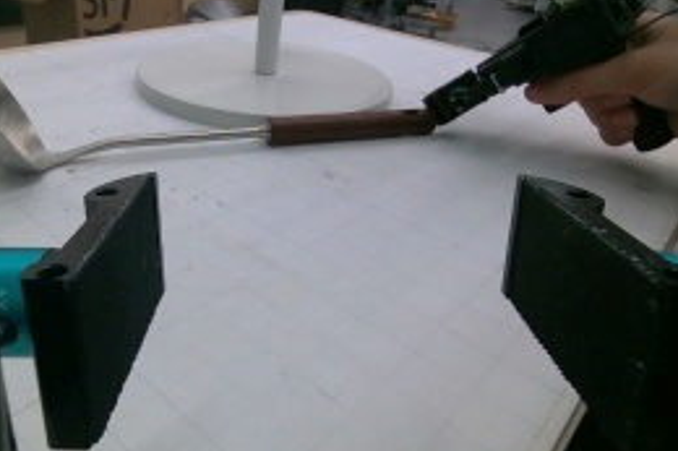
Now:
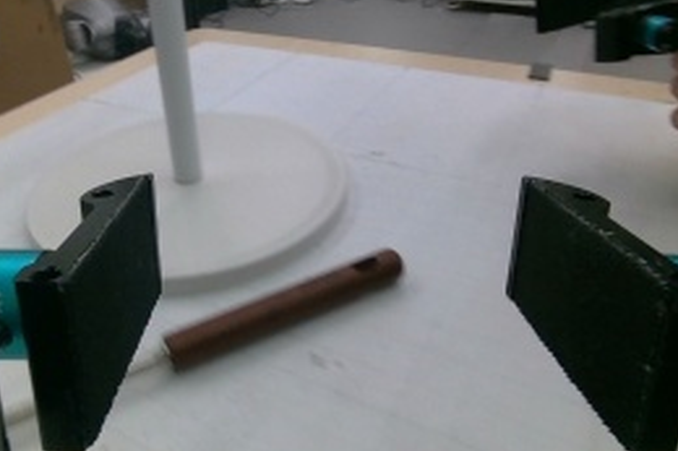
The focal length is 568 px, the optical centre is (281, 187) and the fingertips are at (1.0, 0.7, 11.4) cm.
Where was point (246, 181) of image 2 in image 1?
[312, 82]
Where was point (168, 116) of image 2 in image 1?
[259, 36]
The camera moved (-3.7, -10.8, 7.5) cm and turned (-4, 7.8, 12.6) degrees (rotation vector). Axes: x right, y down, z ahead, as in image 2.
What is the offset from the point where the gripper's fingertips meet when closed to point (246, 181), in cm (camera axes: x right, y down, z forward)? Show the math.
In image 1: (312, 82)
Lens distortion: small
Without the rotation = (312, 82) rotated by (4, -7.8, -12.6) degrees = (206, 44)
Shift in y = 44 − 181 = -137 px
Pixels from centre = 44 − 187 = -143 px
Depth = (focal length × move down − pixels from centre × move ahead) ÷ shift = (568 × (-10.8) − (-143) × 7.5) ÷ (-137) = (-6134.4 − (-1072.5)) ÷ (-137) = -5061.9 ÷ (-137) = 36.9 cm
Right of the camera = (x − centre x) × depth ÷ focal length = (246 − 281) × 36.9 ÷ 568 = -2.3 cm
Down from the camera = (y − centre y) × depth ÷ focal length = (181 − 187) × 36.9 ÷ 568 = -0.4 cm
Offset = (right, down, depth) − fingertips = (-2.3, -0.4, 36.9) − (1.0, 0.7, 11.4) = (-3.3, -1.1, 25.5) cm
Between the fingers? no
